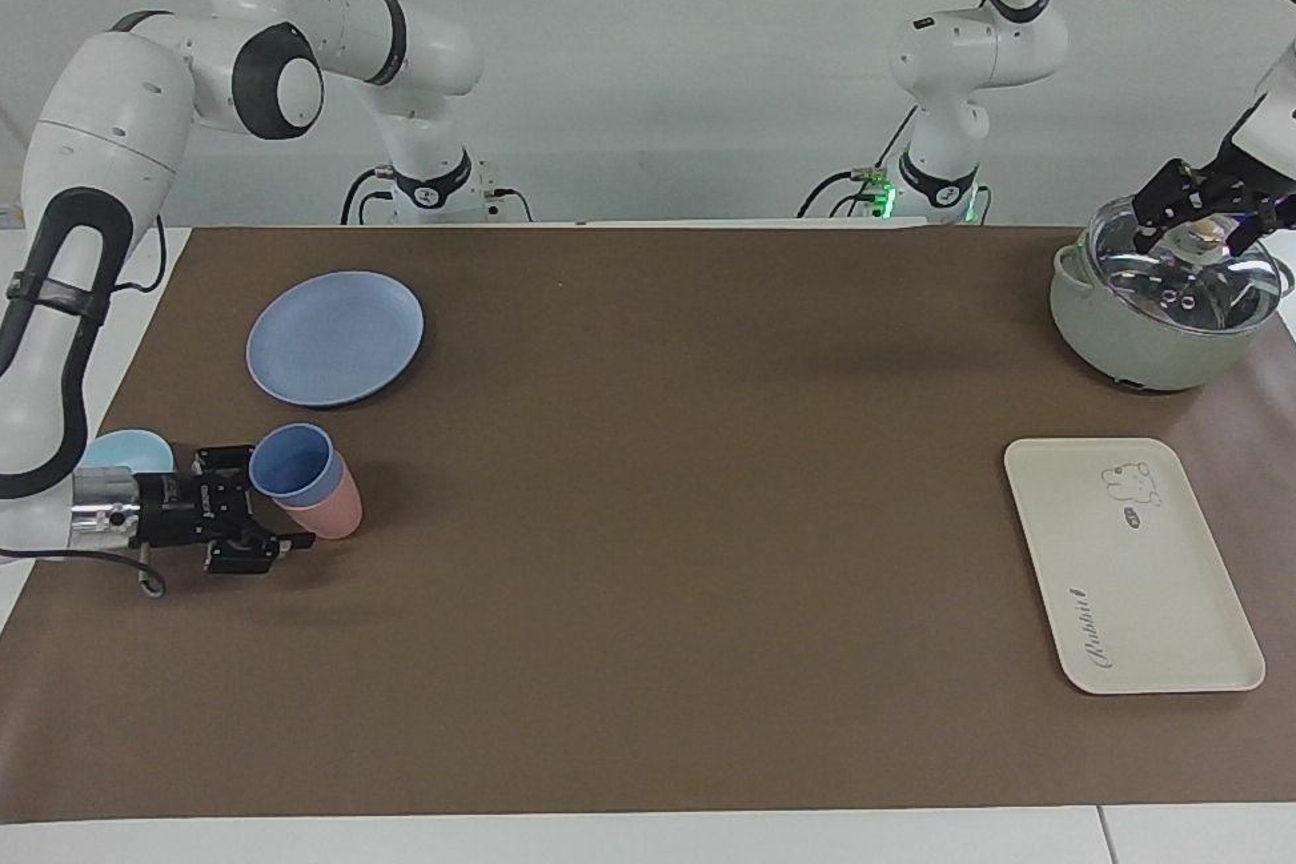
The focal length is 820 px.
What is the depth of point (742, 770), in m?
0.808
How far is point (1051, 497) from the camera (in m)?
0.982
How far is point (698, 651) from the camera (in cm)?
87.6
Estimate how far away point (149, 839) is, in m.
0.764
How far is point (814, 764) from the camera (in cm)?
81.1
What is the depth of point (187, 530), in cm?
80.2
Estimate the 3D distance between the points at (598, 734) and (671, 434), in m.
0.364
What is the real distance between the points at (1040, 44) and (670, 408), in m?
0.706
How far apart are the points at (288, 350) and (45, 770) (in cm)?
52.0
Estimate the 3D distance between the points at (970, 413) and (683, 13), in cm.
102.9
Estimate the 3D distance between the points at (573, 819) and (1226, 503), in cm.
83.5
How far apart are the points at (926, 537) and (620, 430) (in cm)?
39.2
